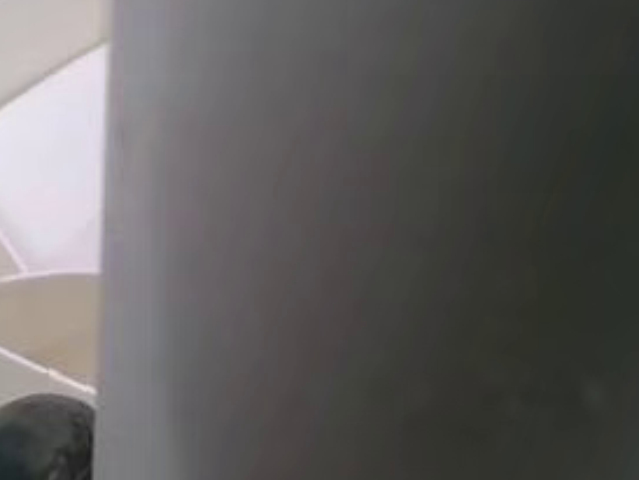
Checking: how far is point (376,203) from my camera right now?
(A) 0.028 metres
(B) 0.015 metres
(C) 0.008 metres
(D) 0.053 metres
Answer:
(D) 0.053 metres
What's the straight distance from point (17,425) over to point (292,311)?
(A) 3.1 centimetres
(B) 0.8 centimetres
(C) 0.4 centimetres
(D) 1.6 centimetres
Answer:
(A) 3.1 centimetres
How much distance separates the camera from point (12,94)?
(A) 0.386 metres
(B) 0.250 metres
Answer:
(B) 0.250 metres
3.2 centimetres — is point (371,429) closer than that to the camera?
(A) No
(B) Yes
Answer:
(A) No
